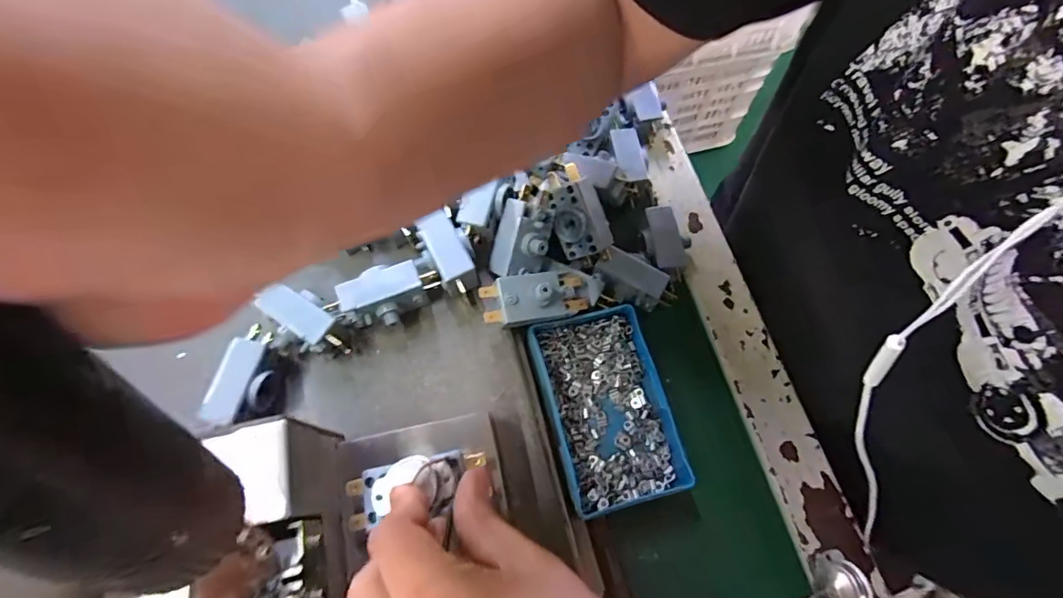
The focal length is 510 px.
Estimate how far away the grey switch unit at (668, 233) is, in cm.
35.4
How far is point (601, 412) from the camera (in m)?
0.305
